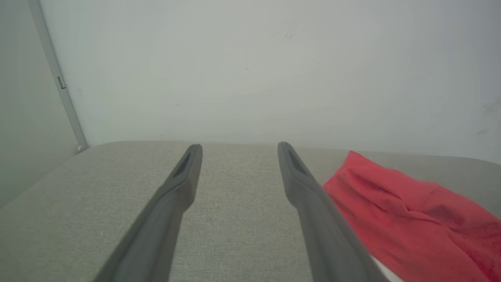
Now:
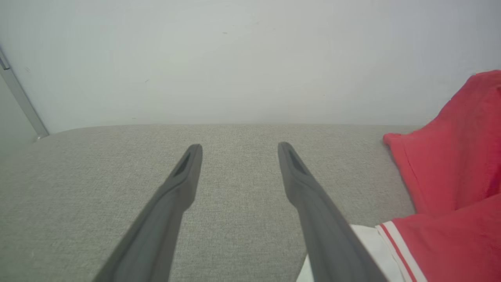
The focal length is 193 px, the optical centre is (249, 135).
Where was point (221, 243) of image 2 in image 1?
[243, 234]
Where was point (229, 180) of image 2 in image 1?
[248, 189]
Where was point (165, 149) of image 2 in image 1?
hidden
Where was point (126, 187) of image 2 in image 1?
hidden
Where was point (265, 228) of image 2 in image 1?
[276, 226]
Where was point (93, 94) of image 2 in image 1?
[131, 114]
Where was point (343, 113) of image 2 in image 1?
[347, 140]
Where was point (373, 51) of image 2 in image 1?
[374, 86]
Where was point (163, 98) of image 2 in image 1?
[190, 120]
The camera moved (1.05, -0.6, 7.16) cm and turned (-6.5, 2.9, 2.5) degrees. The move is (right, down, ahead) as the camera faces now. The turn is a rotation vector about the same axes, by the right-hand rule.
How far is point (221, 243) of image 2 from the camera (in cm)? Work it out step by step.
Match in image 1: (243, 234)
Lens distortion: small
Corrected for the turn = (243, 234) rotated by (6.5, -2.9, -2.5) degrees = (237, 208)
Shift in y = 208 − 243 = -35 px
Pixels from centre = 208 − 135 = 73 px
Depth = (focal length × move down − pixels from centre × move ahead) ÷ shift = (193 × (-0.6) − 73 × 7.16) ÷ (-35) = (-115.8 − 522.68) ÷ (-35) = -638.48 ÷ (-35) = 18.2 cm
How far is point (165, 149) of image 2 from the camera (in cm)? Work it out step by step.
Match in image 1: hidden, so can't triangulate
Depth ≈ 31.0 cm
